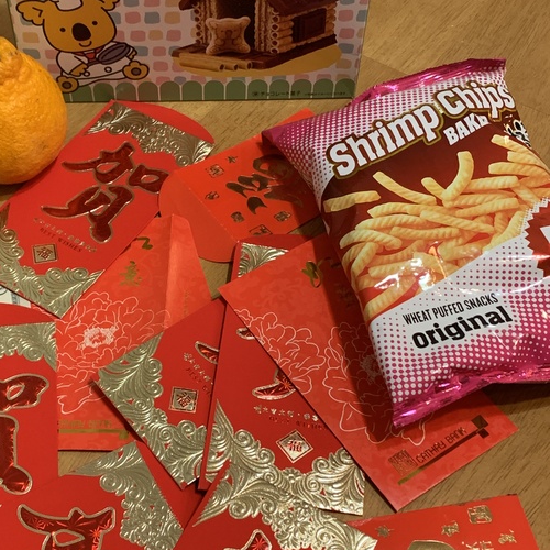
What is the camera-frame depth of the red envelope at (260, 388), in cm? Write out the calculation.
Edges: (300, 236), (265, 473)
Physical size across the line of sight: about 19.4 cm
Apparent size = sqrt((300 - 265)^2 + (473 - 236)^2) = 240 px
Focal length: about 770 px
Depth = focal length * physical size / apparent size = 770 * 19.4 / 240 = 62.2 cm
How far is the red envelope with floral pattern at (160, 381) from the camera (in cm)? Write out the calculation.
Edges: (186, 317), (186, 487)
Physical size across the line of sight: about 14.1 cm
Apparent size = 487 - 317 = 170 px
Depth = focal length * physical size / apparent size = 770 * 14.1 / 170 = 63.9 cm
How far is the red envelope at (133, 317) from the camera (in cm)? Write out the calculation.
Edges: (186, 220), (58, 446)
Physical size across the line of sight: about 23.2 cm
Apparent size = sqrt((186 - 58)^2 + (446 - 220)^2) = 260 px
Depth = focal length * physical size / apparent size = 770 * 23.2 / 260 = 68.7 cm
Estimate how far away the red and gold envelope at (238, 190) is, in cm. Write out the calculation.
Edges: (161, 215), (284, 157)
Physical size across the line of sight: about 13.5 cm
Apparent size = sqrt((284 - 161)^2 + (215 - 157)^2) = 136 px
Depth = focal length * physical size / apparent size = 770 * 13.5 / 136 = 76.4 cm
